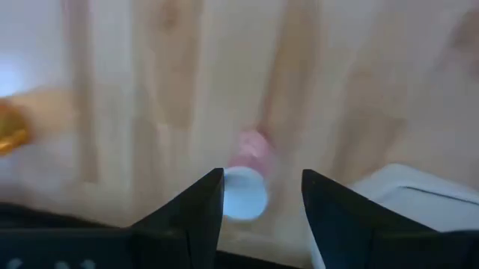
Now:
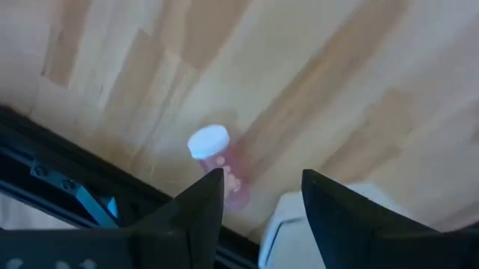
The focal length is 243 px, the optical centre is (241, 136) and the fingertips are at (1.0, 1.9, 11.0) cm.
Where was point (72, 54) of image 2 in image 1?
[94, 155]
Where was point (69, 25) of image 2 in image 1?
[85, 135]
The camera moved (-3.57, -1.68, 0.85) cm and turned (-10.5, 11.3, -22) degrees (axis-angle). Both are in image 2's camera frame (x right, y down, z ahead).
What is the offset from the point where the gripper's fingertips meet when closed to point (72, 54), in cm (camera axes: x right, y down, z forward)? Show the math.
In image 1: (94, 155)
Lens distortion: small
Corrected for the turn = (94, 155) rotated by (10.5, -11.3, 22) degrees = (28, 33)
Shift in x = 28 − 72 = -44 px
Pixels from centre = 28 − 241 = -213 px
Depth = (focal length × move right − pixels from centre × move ahead) / shift = (243 × (-3.57) − (-213) × 0.85) / (-44) = (-867.51 − (-181.05)) / (-44) = -686.46 / (-44) = 15.6 cm
Right of the camera ≈ -11.0 cm
Down from the camera ≈ -5.4 cm
From the fingertips = (right, down, depth) − fingertips = (-11.0, -5.4, 15.6) − (1.0, 1.9, 11.0) = (-12.0, -7.3, 4.6) cm
Between the fingers? no
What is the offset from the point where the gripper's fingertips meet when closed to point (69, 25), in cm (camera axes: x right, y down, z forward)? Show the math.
In image 1: (85, 135)
Lens distortion: small
Corrected for the turn = (85, 135) rotated by (10.5, -11.3, 22) degrees = (22, 4)
Shift in x = 22 − 69 = -47 px
Pixels from centre = 22 − 241 = -219 px
Depth = (focal length × move right − pixels from centre × move ahead) / shift = (243 × (-3.57) − (-219) × 0.85) / (-47) = (-867.51 − (-186.15)) / (-47) = -681.36 / (-47) = 14.5 cm
Right of the camera ≈ -10.4 cm
Down from the camera ≈ -6.8 cm
From the fingertips = (right, down, depth) − fingertips = (-10.4, -6.8, 14.5) − (1.0, 1.9, 11.0) = (-11.4, -8.7, 3.5) cm
Between the fingers? no
